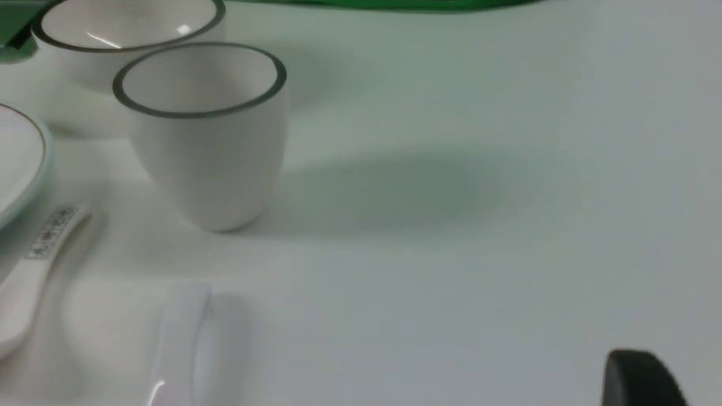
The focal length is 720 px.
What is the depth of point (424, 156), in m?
0.439
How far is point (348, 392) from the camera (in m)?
0.293
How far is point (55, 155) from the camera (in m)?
0.426
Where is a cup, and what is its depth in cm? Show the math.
Pixel: (199, 92)
Opposite edges: (186, 44), (250, 221)
Size in pixels = sqrt((250 - 186)^2 + (221 - 44)^2) = 188 px
Actual size ≈ 9.5 cm
Depth = focal length * actual size / size in pixels = 720 * 9.5 / 188 = 36.4 cm
